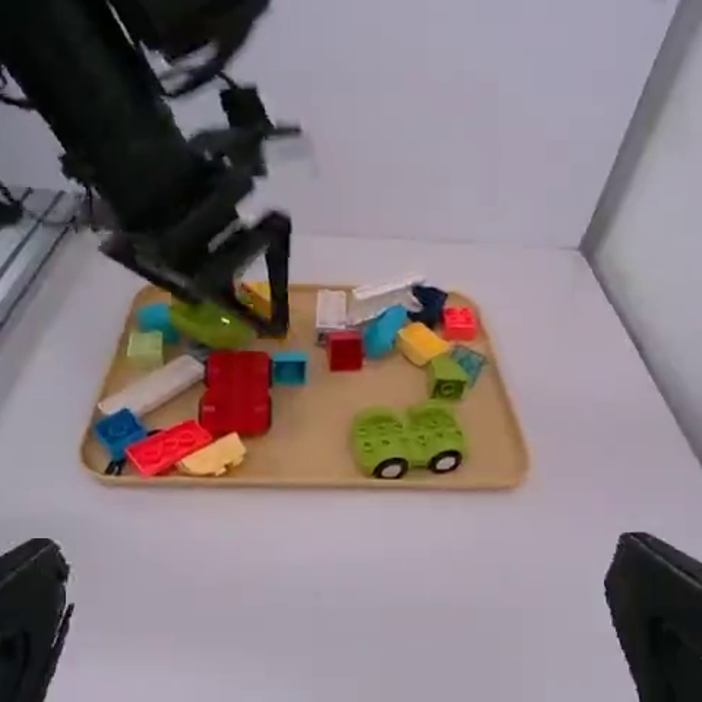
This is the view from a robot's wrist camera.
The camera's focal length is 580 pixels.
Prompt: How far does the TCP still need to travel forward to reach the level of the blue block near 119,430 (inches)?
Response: Around 12.7 in forward.

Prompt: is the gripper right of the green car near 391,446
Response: no

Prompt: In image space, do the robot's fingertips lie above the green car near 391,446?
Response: No.

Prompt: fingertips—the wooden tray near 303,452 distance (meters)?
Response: 0.405 m from the fingertips.

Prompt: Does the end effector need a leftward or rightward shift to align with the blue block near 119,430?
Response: It's left for the blue block near 119,430.

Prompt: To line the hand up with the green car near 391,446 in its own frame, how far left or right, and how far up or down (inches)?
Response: Move the gripper 1.7 in right and 7.9 in down.

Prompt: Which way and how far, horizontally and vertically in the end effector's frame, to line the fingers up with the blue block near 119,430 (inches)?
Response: You'd move 7.1 in left and 7.3 in down.

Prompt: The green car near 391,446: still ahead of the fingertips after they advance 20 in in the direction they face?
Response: no

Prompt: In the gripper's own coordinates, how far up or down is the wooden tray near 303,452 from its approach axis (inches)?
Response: Move the gripper 8.5 in down.

